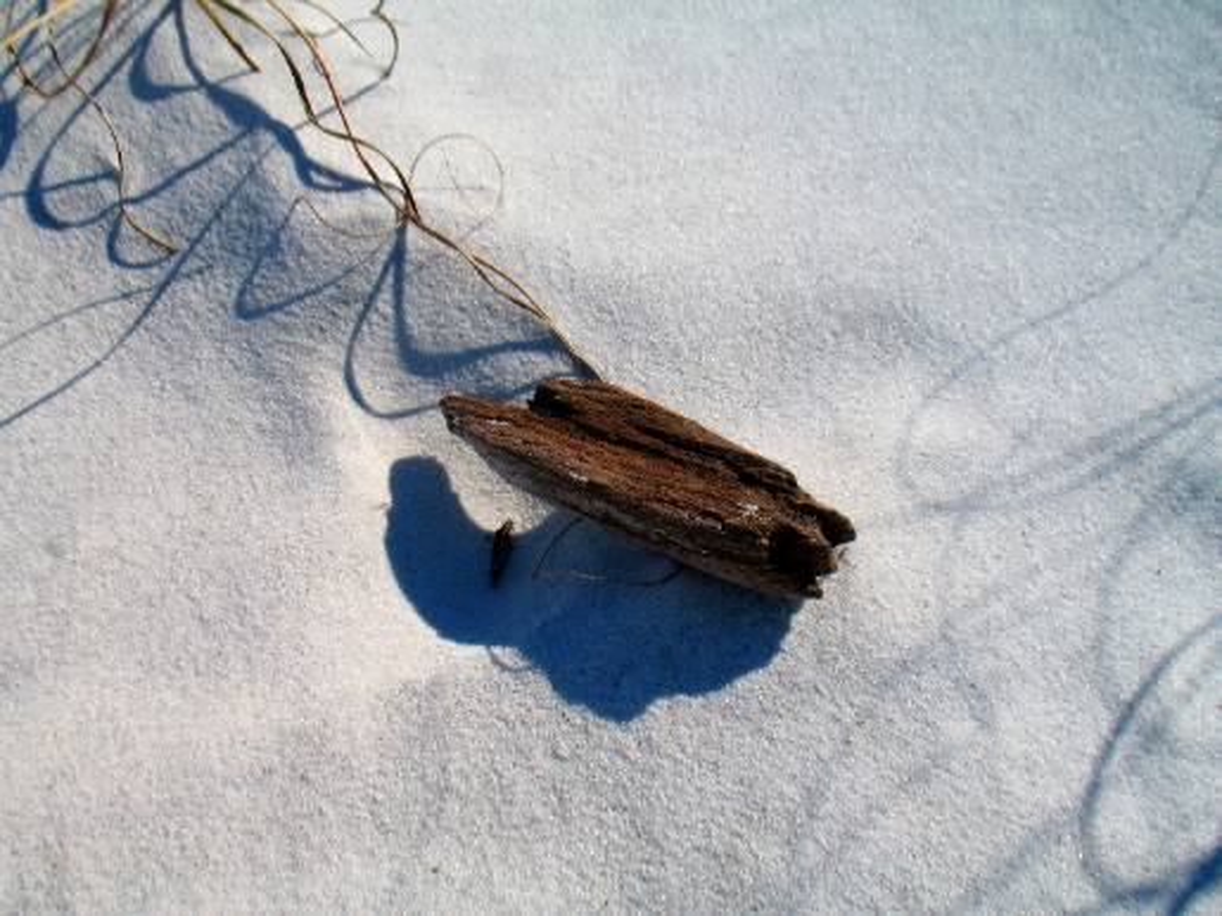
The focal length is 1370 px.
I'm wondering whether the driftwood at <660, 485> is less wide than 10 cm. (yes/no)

Yes

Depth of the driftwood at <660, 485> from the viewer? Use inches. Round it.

18 in

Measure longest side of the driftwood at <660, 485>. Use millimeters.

140 mm

